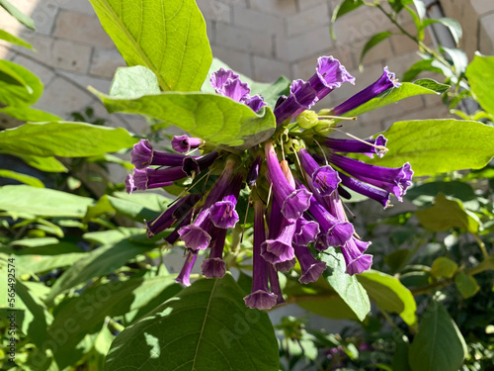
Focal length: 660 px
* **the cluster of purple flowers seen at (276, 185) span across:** 9.5 cm
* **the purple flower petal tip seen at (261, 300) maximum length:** 1.2 cm
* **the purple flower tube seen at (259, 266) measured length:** 4.1 cm
